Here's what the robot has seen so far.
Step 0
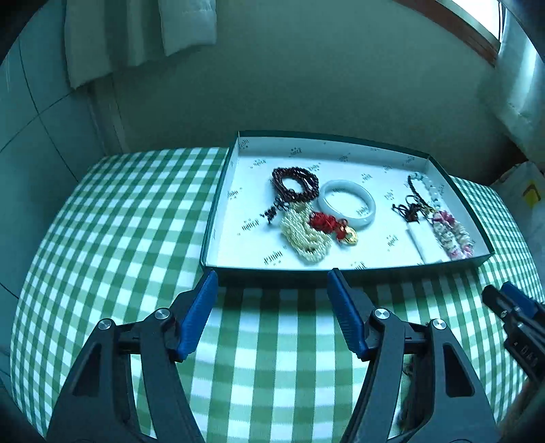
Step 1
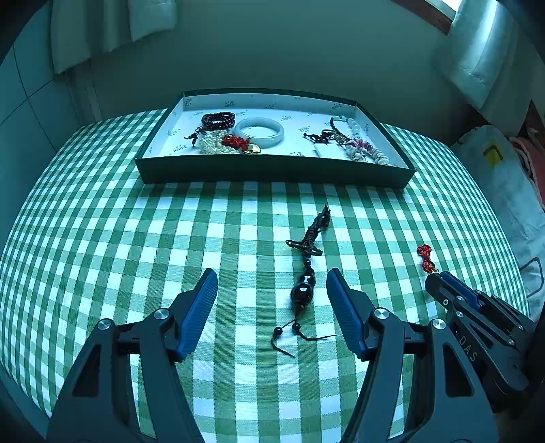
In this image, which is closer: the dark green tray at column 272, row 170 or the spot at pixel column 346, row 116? dark green tray at column 272, row 170
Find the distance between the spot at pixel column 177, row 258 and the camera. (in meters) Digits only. 0.156
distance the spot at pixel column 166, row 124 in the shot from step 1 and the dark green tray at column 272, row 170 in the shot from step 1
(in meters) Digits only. 0.176
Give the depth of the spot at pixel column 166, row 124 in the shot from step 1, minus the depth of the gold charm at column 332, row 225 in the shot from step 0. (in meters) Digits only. 0.054
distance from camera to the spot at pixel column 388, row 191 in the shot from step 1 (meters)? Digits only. 0.236
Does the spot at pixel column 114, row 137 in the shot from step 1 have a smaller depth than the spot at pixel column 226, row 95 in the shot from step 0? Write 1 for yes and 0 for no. 1
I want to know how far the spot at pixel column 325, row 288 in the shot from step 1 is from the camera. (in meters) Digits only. 0.155
